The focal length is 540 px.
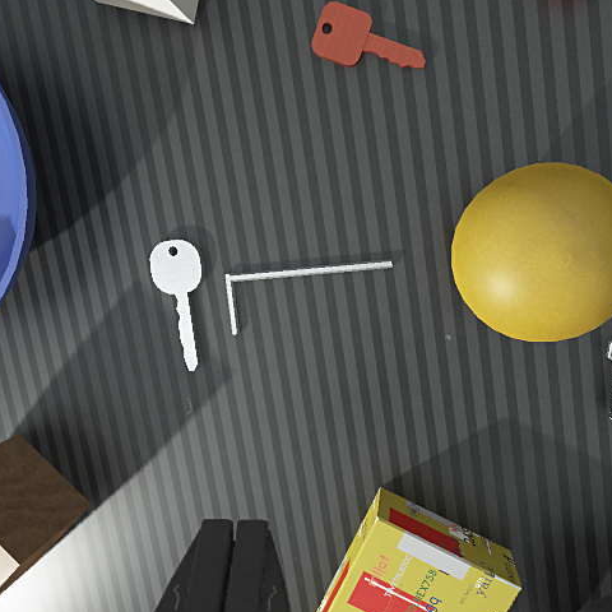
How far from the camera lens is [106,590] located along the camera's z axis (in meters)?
0.25

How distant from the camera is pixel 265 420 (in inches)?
8.92

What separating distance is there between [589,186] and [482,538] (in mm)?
144

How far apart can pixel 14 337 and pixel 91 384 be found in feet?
0.13

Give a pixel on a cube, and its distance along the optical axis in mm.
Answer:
(12, 517), 216 mm

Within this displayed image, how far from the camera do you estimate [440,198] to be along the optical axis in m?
0.20

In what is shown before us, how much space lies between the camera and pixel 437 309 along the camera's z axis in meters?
0.21

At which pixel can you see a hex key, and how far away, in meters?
(292, 273), 0.213 meters

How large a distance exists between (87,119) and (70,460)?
5.89 inches

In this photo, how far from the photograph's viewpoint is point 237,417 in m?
0.23

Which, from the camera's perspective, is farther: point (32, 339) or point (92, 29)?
point (32, 339)

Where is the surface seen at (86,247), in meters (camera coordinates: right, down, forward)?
(-0.093, -0.024, 0.232)

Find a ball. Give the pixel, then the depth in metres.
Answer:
(547, 251), 0.145 metres

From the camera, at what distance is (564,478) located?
0.21 meters

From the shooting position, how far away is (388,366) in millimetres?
214

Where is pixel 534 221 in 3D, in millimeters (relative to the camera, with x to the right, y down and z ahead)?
(63, -23, 147)

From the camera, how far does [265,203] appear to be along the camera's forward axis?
0.704 ft

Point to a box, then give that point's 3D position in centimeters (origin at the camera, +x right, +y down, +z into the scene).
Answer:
(409, 599), at (3.9, 11.1, 19.8)

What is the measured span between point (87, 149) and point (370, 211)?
0.391 ft
